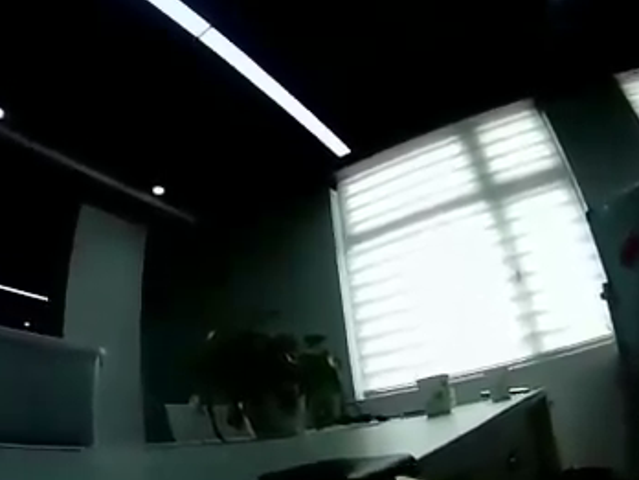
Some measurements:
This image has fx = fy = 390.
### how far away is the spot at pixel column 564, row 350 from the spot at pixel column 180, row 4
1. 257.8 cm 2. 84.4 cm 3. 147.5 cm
1.

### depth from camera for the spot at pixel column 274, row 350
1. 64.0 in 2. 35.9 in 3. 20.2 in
2.

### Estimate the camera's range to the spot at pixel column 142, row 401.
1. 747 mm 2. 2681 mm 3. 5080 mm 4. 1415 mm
2.

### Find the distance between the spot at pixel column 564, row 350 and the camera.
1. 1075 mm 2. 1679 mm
2.

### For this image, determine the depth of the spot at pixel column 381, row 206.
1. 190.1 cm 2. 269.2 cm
2.

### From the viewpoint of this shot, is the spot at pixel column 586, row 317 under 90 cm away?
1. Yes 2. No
2.

